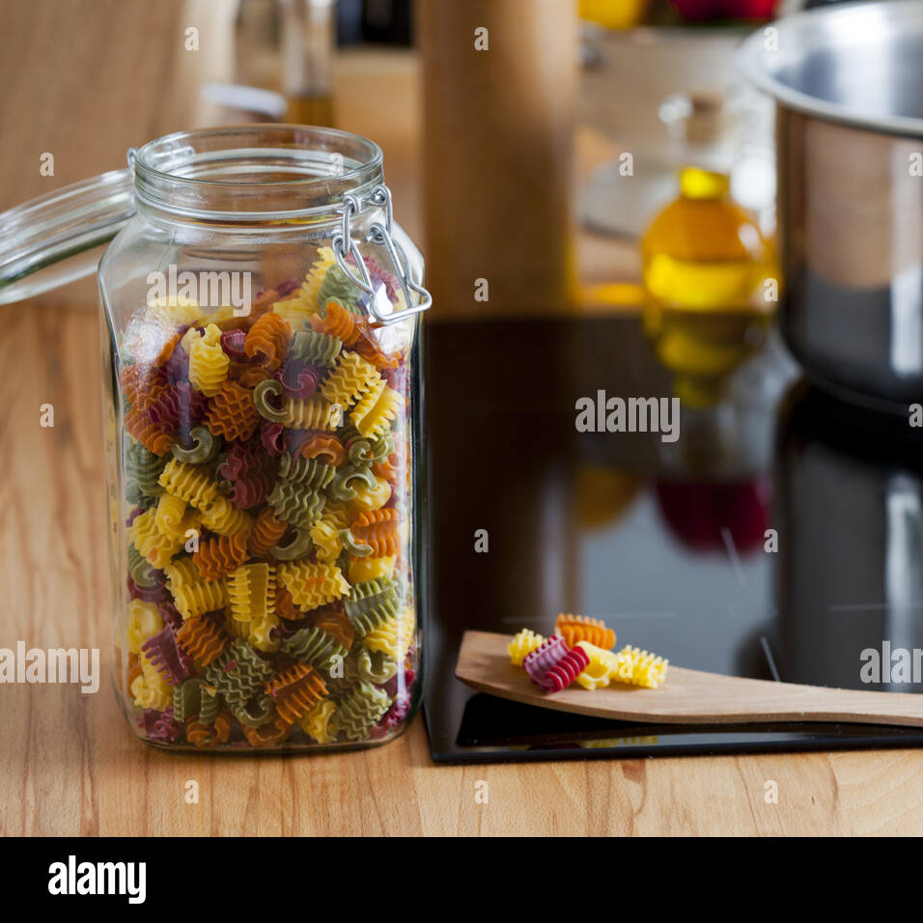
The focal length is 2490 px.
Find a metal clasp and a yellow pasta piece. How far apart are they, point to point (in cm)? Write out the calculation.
Metal clasp: pixel (389, 247), depth ≈ 97.4 cm
Yellow pasta piece: pixel (306, 293), depth ≈ 95.4 cm
Offset across the image ≈ 3.5 cm
Depth offset = 97.4 - 95.4 = 2.0 cm
Straight-line distance = √(offset across the image² + depth offset²) = √(3.5² + 2.0²) = 4.0 cm
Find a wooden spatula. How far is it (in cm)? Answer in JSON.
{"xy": [823, 702], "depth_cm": 101.5}
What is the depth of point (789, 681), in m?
1.05
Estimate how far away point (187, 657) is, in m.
0.97
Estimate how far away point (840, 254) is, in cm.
123.3
